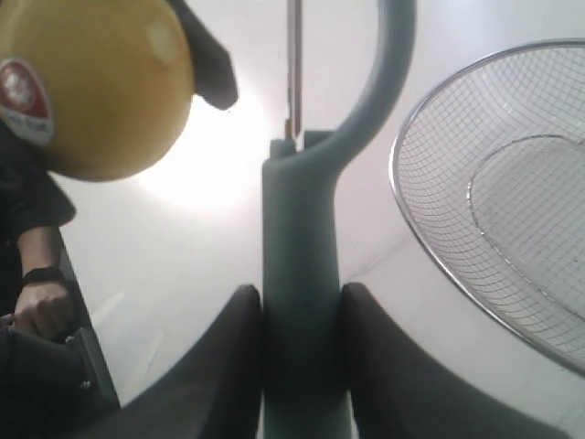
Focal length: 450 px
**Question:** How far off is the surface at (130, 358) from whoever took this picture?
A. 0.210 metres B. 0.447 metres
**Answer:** B

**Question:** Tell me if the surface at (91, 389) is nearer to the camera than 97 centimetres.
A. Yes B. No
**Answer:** A

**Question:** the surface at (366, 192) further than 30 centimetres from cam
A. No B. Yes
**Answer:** B

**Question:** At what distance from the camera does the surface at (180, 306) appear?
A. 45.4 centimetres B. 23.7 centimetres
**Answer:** A

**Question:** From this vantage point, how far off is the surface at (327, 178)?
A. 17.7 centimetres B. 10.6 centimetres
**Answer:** B

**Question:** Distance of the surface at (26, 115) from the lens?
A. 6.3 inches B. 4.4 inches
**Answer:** B

